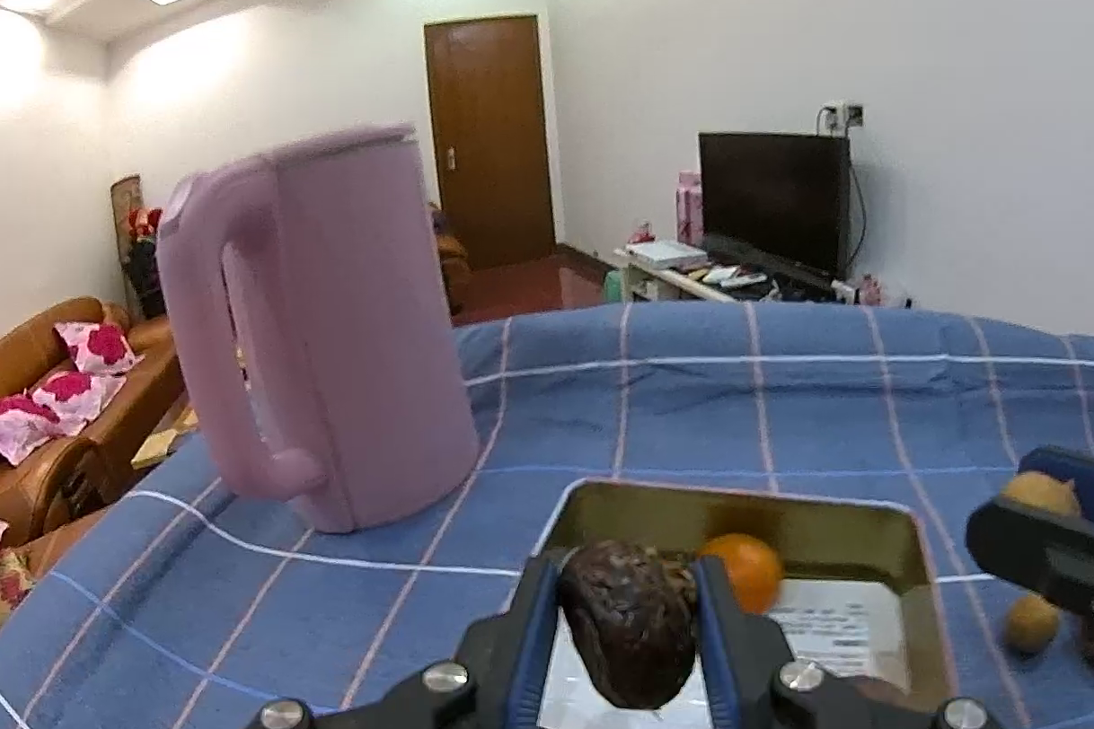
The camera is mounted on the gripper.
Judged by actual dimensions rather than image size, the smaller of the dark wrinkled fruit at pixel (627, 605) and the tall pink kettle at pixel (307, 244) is the dark wrinkled fruit.
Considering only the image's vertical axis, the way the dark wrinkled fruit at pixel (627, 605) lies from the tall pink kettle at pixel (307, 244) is down.
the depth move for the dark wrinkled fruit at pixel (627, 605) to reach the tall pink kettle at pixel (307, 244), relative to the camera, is farther
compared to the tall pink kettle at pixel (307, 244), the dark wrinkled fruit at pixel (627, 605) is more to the right in this shot.
